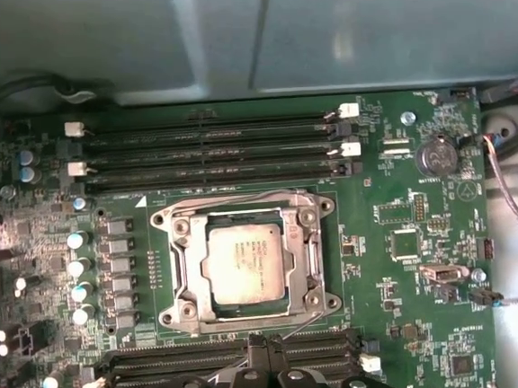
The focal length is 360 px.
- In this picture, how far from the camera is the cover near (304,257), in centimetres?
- Somewhere near 19.5 centimetres.
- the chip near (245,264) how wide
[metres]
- Something like 0.044 metres.
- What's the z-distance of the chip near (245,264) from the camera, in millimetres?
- Roughly 193 millimetres from the viewpoint.
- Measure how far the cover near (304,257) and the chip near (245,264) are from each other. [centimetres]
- Around 3.2 centimetres, point to point.
